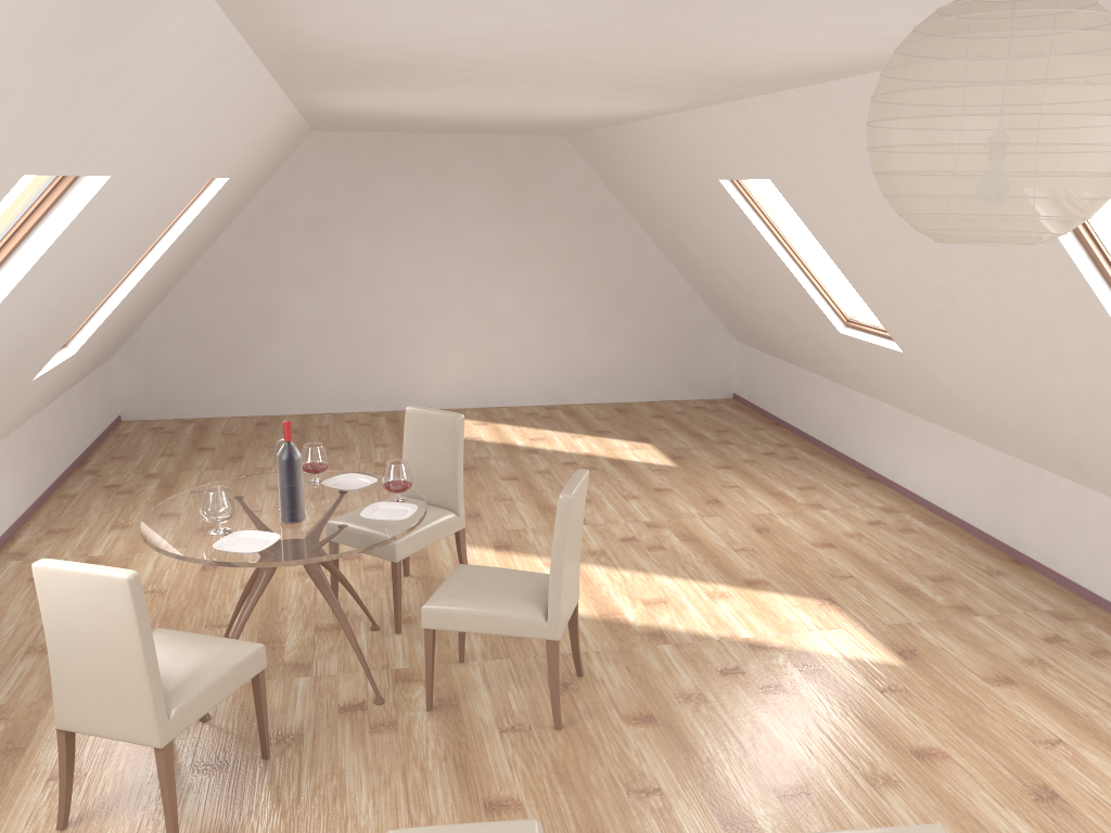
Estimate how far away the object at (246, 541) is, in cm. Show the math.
Edges: (213, 543), (279, 540)
True size ≈ 25.8 cm
Size in pixels = √((279 − 213)² + (543 − 540)²) = 66 px
Focal length ≈ 960 px
Depth = focal length × true size ÷ size in pixels = 960 × 25.8 ÷ 66 = 375.3 cm
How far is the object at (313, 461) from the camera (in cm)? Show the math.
Edges: (315, 442), (315, 484)
True size ≈ 20.0 cm
Size in pixels = 484 − 442 = 42 px
Depth = focal length × true size ÷ size in pixels = 960 × 20.0 ÷ 42 = 457.1 cm
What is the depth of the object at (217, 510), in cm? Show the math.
Edges: (218, 484), (218, 535)
True size ≈ 21.0 cm
Size in pixels = 535 − 484 = 51 px
Depth = focal length × true size ÷ size in pixels = 960 × 21.0 ÷ 51 = 395.3 cm
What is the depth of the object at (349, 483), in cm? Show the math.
Edges: (324, 485), (375, 477)
True size ≈ 24.4 cm
Size in pixels = √((375 − 324)² + (485 − 477)²) = 52 px
Depth = focal length × true size ÷ size in pixels = 960 × 24.4 ÷ 52 = 450.5 cm
